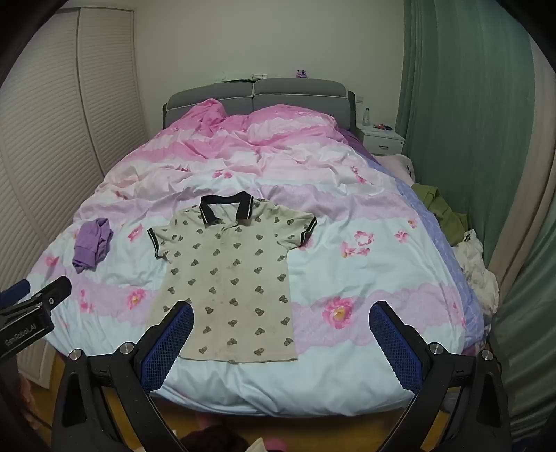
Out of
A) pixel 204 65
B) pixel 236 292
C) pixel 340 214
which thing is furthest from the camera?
pixel 204 65

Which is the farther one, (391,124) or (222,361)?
(391,124)

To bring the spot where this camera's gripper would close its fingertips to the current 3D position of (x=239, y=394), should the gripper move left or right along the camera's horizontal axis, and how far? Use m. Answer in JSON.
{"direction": "left", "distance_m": 0.086}

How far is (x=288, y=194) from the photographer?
65.5 cm

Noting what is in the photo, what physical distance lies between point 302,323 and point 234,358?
17.4 centimetres

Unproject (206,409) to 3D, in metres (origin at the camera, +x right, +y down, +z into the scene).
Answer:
(-0.165, 0.372, 0.342)

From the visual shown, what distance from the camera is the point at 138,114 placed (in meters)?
1.76

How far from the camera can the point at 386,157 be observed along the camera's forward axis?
154.9 centimetres

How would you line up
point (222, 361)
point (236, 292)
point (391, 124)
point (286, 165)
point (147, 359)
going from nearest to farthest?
point (147, 359) → point (222, 361) → point (236, 292) → point (286, 165) → point (391, 124)

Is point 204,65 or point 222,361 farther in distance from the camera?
point 204,65

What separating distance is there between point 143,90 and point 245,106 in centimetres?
136.2

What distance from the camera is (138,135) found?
187.0cm

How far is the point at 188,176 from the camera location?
0.78m

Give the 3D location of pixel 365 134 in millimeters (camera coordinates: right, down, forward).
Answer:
(843, -1063, 1859)

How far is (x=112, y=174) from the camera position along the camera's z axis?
0.87m

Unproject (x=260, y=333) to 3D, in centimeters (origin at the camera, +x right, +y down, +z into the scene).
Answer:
(-4.7, 21.1, 44.9)

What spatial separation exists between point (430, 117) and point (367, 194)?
141.4 centimetres

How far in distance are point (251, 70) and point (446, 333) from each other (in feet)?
8.03

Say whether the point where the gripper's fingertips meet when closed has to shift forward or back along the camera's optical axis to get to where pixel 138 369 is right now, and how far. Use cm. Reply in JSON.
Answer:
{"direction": "back", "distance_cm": 7.0}

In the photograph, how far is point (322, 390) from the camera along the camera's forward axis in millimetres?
352

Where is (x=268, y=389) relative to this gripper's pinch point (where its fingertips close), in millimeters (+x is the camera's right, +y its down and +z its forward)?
(-26, 265, 228)

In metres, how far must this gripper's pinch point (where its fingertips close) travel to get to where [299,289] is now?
0.40

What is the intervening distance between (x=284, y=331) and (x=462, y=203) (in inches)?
62.70

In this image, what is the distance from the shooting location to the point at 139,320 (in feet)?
1.46

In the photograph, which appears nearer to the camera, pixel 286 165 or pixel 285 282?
pixel 285 282

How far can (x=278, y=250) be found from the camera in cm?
58.8

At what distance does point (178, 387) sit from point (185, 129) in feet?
4.30
